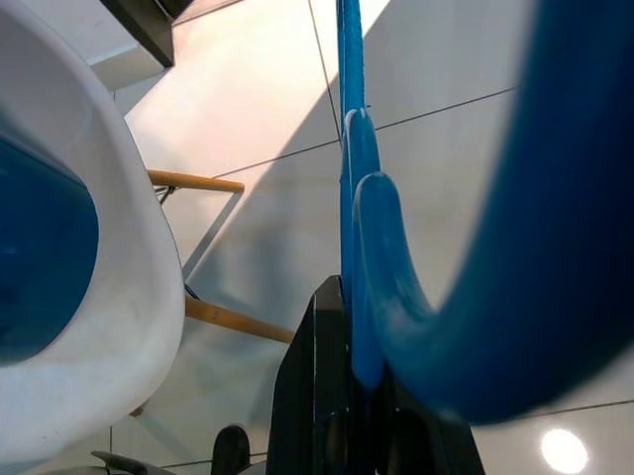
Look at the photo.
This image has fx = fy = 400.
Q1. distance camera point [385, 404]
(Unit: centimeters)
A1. 6.8 cm

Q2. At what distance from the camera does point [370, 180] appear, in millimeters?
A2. 71 mm

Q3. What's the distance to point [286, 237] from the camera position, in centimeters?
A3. 78.3 cm

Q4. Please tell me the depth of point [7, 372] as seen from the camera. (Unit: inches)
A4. 16.1 in

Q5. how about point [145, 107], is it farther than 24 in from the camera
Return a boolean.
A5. True

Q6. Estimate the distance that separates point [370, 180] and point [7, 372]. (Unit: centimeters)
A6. 49.7 cm

